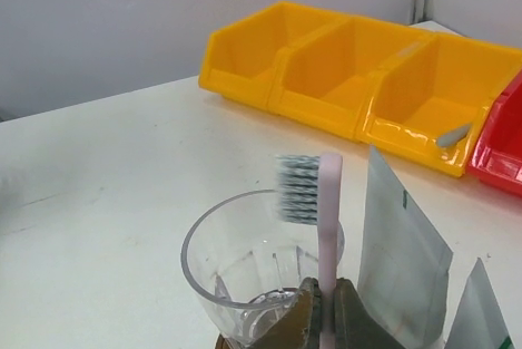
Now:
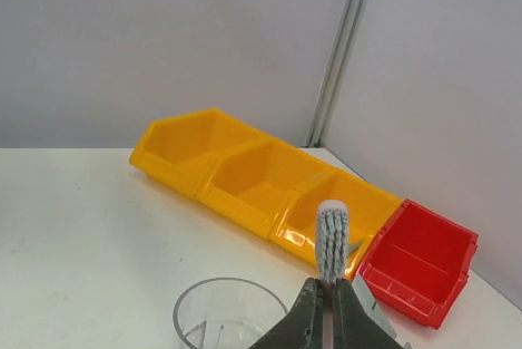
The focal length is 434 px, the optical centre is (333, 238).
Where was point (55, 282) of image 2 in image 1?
[128, 226]
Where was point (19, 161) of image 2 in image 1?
[101, 110]
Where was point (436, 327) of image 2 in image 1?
out of view
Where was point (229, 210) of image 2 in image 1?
[306, 114]
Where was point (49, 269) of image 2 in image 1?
[123, 213]
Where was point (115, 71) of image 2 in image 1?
out of view
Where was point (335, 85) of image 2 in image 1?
out of view
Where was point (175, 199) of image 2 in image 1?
[252, 116]
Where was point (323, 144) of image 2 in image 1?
[429, 17]
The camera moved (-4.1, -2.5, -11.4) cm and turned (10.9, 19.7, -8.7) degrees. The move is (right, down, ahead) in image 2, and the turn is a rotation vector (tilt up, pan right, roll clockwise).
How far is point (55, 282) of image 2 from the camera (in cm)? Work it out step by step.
In image 1: (128, 226)
Lens distortion: small
Without the rotation = (128, 226) rotated by (-10.9, -19.7, 8.7) degrees = (-104, 264)
Disparity in x = -104 - 55 = -159 px
Pixels from centre = -104 - 333 = -437 px
Depth = (focal length * move right - pixels from centre * move ahead) / disparity = (434 * (-4.1) - (-437) * (-11.4)) / (-159) = (-1779.4 - 4981.8) / (-159) = -6761.2 / (-159) = 42.5 cm
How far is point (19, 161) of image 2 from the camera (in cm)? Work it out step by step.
In image 1: (101, 110)
Lens distortion: small
Without the rotation = (101, 110) rotated by (-10.9, -19.7, 8.7) degrees = (-99, 119)
Disparity in x = -99 - 19 = -118 px
Pixels from centre = -99 - 333 = -432 px
Depth = (focal length * move right - pixels from centre * move ahead) / disparity = (434 * (-4.1) - (-432) * (-11.4)) / (-118) = (-1779.4 - 4924.8) / (-118) = -6704.2 / (-118) = 56.8 cm
